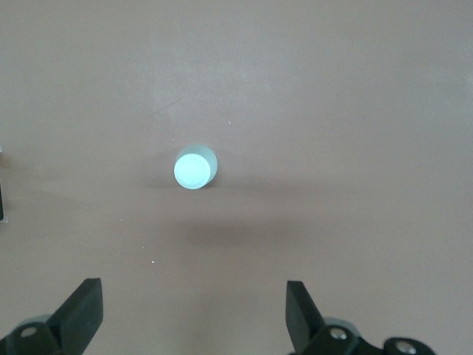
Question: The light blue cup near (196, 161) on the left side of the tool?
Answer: yes

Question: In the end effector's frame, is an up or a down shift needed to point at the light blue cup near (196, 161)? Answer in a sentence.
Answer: In gripper coordinates, pointing straight at the light blue cup near (196, 161) requires the gripper to move up.

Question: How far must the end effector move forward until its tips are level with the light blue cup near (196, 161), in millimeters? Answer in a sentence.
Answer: In the gripper's forward direction, the gap from the tips to the light blue cup near (196, 161) measures 322 mm.

